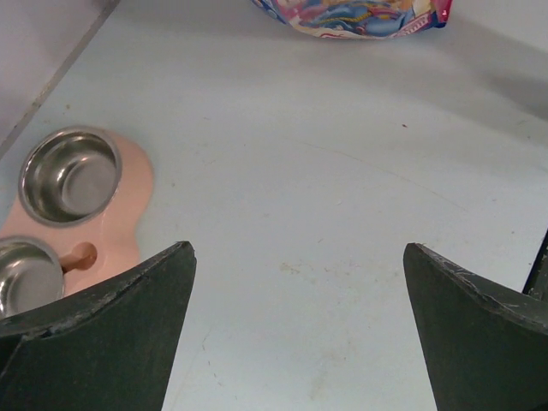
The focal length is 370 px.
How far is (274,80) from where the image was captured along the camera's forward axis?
531 mm

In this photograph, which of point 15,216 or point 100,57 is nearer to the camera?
point 15,216

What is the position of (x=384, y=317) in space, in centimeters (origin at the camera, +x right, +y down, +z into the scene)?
(13.4, 13.5, 43.3)

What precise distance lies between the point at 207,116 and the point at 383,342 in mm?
380

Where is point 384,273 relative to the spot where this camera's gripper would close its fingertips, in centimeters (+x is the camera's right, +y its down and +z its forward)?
(12.9, 6.6, 29.7)

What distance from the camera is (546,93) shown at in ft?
1.55

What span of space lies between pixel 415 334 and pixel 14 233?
1.646ft

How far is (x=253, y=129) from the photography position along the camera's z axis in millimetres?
517

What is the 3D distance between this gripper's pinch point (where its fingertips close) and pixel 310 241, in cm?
32.2

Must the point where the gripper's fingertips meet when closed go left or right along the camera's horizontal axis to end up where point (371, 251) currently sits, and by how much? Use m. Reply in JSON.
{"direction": "right", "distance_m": 0.114}

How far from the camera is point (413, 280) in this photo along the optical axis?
13.2cm

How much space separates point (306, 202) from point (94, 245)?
0.26 meters

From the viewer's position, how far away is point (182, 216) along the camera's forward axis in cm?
49.9

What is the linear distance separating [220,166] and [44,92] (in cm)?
31.0

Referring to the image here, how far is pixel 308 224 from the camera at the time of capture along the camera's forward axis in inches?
18.64

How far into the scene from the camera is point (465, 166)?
46.4 cm

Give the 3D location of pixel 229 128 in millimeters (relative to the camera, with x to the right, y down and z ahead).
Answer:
(-62, -107, 522)

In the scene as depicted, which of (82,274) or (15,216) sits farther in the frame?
(15,216)

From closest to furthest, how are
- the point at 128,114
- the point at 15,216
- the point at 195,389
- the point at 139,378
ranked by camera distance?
1. the point at 139,378
2. the point at 195,389
3. the point at 15,216
4. the point at 128,114

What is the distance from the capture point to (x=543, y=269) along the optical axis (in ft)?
1.37

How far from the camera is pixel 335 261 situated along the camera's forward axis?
458 mm

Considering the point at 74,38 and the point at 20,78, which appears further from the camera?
the point at 74,38

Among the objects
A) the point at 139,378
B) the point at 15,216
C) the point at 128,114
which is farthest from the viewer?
the point at 128,114

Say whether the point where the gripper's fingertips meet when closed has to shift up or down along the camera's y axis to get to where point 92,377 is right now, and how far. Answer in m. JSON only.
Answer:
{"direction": "down", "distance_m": 0.019}

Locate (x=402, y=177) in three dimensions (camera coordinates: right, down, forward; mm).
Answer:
(170, -36, 471)

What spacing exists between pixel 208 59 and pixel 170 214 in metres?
0.24

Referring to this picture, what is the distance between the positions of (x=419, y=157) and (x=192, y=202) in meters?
0.31
